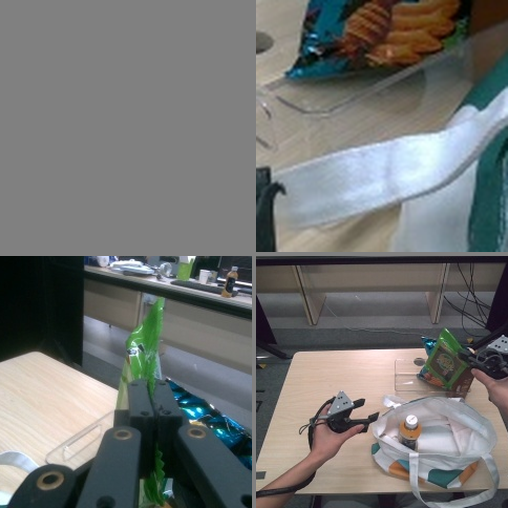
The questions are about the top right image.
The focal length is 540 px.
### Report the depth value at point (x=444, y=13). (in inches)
15.2 inches

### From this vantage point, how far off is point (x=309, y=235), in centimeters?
29.5 centimeters

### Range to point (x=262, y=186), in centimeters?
9.4 centimeters

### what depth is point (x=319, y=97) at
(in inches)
16.1 inches

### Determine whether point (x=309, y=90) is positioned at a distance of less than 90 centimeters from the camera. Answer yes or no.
Yes

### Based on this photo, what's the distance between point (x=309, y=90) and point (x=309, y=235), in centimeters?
15.0 centimeters

